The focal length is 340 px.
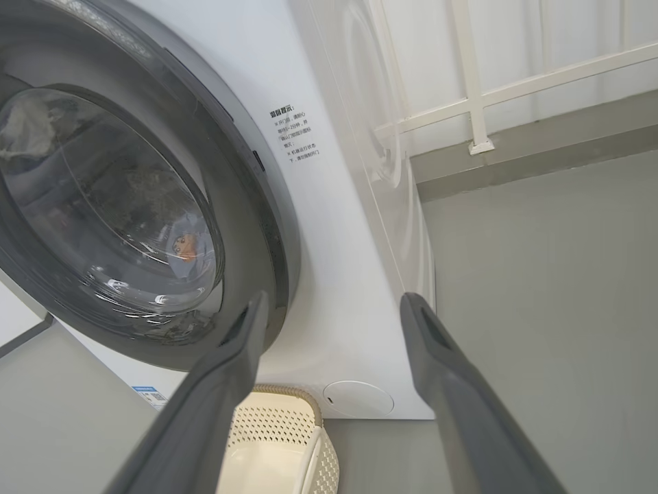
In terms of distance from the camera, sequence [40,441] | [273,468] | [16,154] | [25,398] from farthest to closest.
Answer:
[25,398] > [40,441] > [273,468] > [16,154]

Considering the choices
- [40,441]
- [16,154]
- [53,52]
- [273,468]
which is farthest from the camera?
[40,441]

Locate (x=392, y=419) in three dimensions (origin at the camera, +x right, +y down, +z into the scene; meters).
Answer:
(0.091, 0.247, 0.481)

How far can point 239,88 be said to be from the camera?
0.856ft

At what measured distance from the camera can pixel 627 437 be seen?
1.225ft

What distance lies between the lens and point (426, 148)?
0.99 meters

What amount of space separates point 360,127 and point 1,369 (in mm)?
1636

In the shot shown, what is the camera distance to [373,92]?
0.41 metres

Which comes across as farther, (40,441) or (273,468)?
(40,441)

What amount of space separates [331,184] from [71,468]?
0.83m

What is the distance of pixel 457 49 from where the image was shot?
2.741ft

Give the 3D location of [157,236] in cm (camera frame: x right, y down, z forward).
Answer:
(-25.2, -1.6, 49.0)

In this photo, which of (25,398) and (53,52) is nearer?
(53,52)

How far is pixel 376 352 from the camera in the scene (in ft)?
1.32

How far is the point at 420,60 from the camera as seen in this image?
0.86 m

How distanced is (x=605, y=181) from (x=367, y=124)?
0.72 m

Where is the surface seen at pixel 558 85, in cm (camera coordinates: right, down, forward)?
(57.4, -40.4, 83.0)

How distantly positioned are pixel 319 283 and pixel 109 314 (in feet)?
1.02

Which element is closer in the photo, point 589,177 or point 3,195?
point 3,195

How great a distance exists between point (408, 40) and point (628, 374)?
83.0cm

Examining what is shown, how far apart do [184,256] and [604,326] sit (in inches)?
24.40

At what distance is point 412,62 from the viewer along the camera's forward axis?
2.861 ft

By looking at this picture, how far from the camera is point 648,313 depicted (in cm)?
48.2
